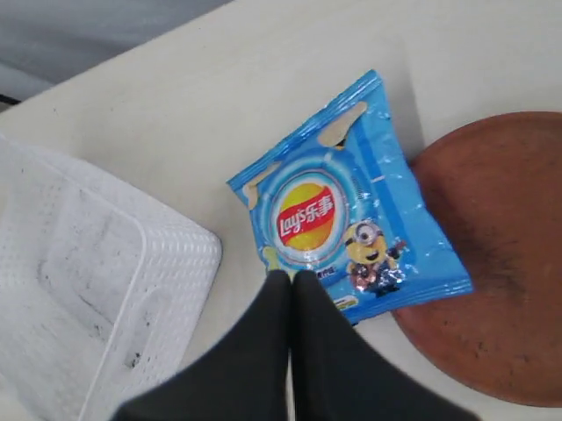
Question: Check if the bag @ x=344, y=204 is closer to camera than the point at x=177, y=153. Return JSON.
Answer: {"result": true}

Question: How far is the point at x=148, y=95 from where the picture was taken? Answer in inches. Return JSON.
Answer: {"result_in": 15.5}

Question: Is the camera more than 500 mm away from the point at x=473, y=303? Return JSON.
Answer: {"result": false}

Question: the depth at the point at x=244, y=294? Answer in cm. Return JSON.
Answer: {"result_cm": 31.5}

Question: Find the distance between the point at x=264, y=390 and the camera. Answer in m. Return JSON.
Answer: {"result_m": 0.061}

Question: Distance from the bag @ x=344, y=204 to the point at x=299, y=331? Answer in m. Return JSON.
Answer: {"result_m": 0.170}

